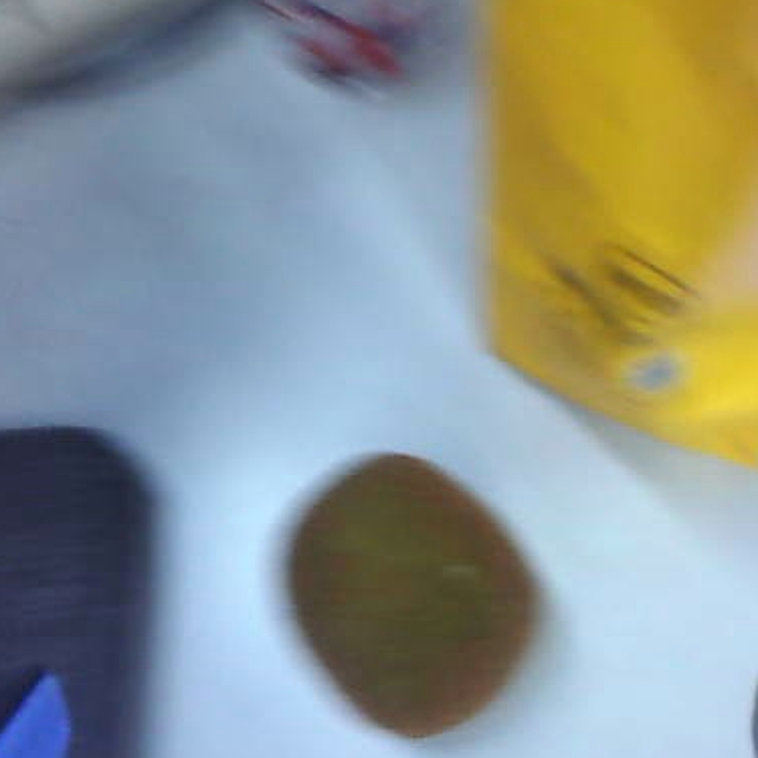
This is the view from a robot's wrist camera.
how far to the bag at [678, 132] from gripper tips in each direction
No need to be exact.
right 37 millimetres, up 36 millimetres and forward 70 millimetres
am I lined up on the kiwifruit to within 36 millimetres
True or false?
false
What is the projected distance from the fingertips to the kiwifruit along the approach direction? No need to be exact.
95 millimetres
